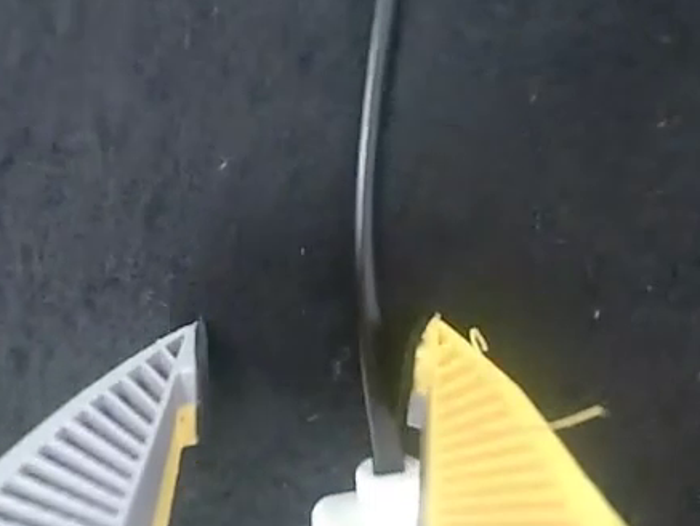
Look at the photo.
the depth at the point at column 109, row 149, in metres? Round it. 0.10 m
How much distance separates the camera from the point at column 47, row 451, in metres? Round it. 0.09 m
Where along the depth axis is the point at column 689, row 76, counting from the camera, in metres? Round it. 0.12 m
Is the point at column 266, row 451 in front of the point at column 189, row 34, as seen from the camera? no
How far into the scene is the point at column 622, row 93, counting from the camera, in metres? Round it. 0.11 m
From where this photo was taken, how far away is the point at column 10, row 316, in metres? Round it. 0.11 m
